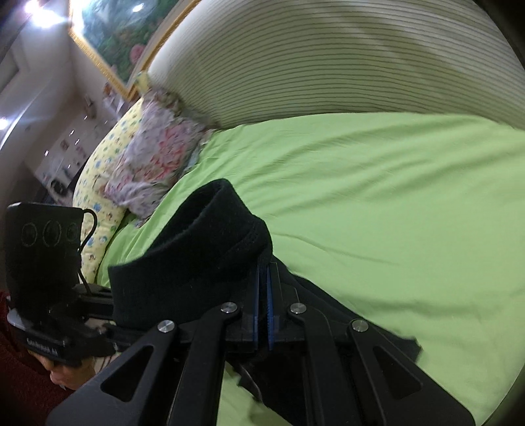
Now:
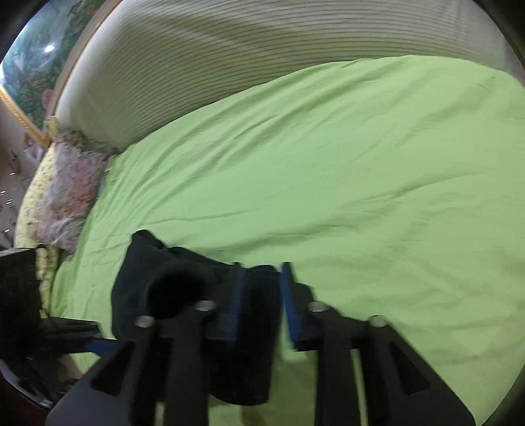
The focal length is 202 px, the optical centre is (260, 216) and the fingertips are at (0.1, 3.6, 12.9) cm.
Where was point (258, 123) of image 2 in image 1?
[413, 162]
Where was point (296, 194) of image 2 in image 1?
[446, 264]
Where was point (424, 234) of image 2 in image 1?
out of view
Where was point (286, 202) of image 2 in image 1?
[437, 270]
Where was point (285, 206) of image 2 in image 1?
[436, 274]
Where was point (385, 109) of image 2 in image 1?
[519, 195]
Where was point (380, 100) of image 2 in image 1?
[518, 183]
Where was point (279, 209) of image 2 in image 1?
[429, 276]
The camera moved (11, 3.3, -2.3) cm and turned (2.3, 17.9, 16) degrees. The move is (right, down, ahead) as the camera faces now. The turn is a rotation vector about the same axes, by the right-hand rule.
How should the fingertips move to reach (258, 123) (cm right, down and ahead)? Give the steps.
In image 1: (413, 162)
Lens distortion: too large to triangulate
Depth ~ 28.2 cm
Right of the camera ~ -0.4 cm
Down from the camera ~ -14.1 cm
Offset = (right, down, depth) - fingertips = (-0.4, -14.1, 28.2) - (0.1, 3.6, 12.9) = (-0.5, -17.7, 15.3) cm
Would closing now pinch that exact spot? no
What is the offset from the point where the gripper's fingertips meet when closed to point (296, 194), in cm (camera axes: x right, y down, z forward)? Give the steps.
In image 1: (446, 264)
Lens distortion: too large to triangulate
Depth ~ 21.3 cm
Right of the camera = (x - centre x) * depth / focal length = (296 - 260) * 21.3 / 202 = 3.8 cm
Down from the camera = (y - centre y) * depth / focal length = (194 - 216) * 21.3 / 202 = -2.3 cm
Offset = (right, down, depth) - fingertips = (3.8, -2.3, 21.3) - (0.1, 3.6, 12.9) = (3.7, -5.9, 8.4) cm
Would closing now pinch that exact spot? no
